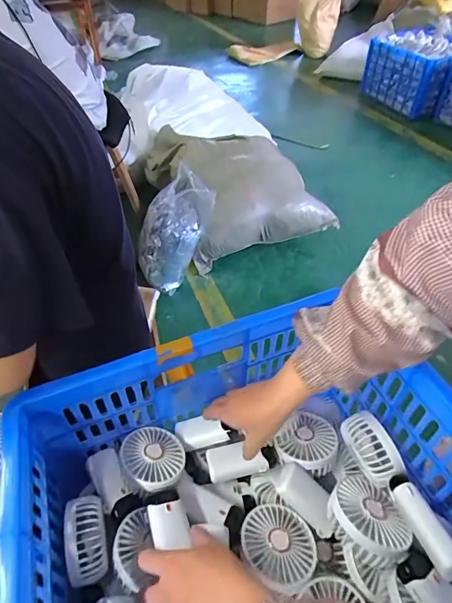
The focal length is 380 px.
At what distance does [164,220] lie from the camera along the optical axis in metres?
1.435

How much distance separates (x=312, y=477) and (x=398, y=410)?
0.145m

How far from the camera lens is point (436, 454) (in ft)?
1.584

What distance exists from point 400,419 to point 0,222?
519 millimetres

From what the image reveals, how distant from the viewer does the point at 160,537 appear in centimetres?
46.0

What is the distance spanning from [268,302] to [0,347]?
128.7cm

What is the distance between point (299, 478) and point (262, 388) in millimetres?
130

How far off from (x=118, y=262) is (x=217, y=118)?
1.772 m

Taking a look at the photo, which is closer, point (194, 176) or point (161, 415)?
point (161, 415)

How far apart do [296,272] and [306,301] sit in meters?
1.166

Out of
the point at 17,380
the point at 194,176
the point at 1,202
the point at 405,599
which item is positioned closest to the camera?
the point at 1,202

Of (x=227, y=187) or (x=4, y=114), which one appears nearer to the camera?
(x=4, y=114)

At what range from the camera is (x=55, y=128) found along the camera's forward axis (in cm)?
41.9

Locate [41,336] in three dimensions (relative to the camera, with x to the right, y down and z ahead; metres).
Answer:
(-0.204, 0.038, 0.415)

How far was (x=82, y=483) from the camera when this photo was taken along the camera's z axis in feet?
1.795

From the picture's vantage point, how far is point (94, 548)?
463 millimetres

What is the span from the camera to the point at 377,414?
56.2 cm

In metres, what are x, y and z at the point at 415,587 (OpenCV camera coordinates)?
(0.194, 0.292, 0.453)

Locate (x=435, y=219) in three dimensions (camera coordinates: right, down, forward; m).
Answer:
(0.171, -0.069, 0.325)

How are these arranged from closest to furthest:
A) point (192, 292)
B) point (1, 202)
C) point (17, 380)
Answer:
point (1, 202), point (17, 380), point (192, 292)

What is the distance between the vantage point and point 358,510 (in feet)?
1.613

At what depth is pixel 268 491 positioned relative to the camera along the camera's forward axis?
1.848 feet

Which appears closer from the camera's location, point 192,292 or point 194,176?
point 194,176
